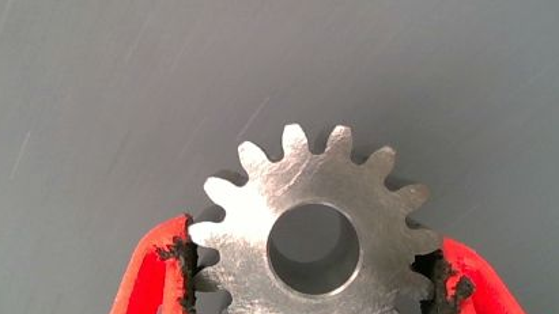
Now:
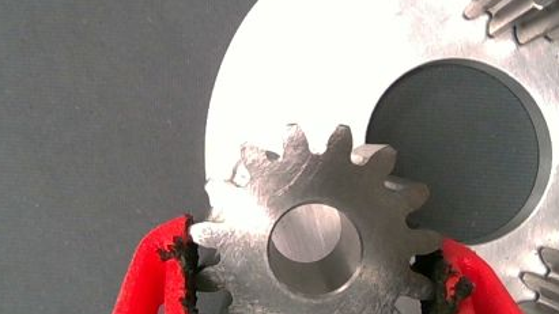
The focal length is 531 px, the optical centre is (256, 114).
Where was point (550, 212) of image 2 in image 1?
out of view
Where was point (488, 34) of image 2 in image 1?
out of view
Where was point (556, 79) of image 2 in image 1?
out of view
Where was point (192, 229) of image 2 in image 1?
on the gripper
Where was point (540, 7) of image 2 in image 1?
out of view
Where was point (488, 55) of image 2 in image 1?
out of view
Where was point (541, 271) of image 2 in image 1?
out of view
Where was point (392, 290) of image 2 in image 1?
on the gripper
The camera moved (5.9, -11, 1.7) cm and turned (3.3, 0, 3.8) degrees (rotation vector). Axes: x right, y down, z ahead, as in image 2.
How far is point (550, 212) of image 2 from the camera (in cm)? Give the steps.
In image 1: out of view, so can't triangulate
Depth by eye ≈ 13.9 cm
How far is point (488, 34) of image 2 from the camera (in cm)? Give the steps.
In image 1: out of view, so can't triangulate
Depth by eye ≈ 14.5 cm
